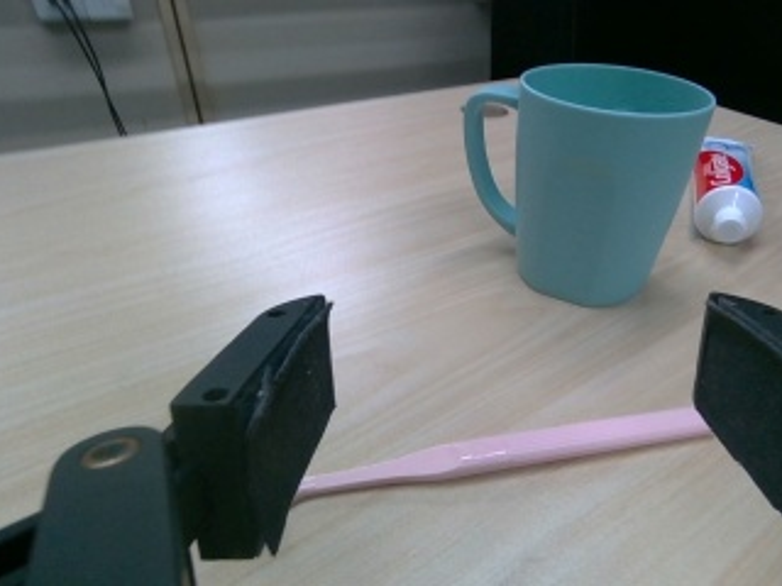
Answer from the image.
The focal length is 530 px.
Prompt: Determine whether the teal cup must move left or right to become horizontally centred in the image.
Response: Left.

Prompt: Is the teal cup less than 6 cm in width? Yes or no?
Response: No.

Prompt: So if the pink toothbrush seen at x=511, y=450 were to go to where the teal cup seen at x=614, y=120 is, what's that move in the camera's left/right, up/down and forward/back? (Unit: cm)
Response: Right 4.2 cm, up 12.4 cm and forward 1.8 cm.

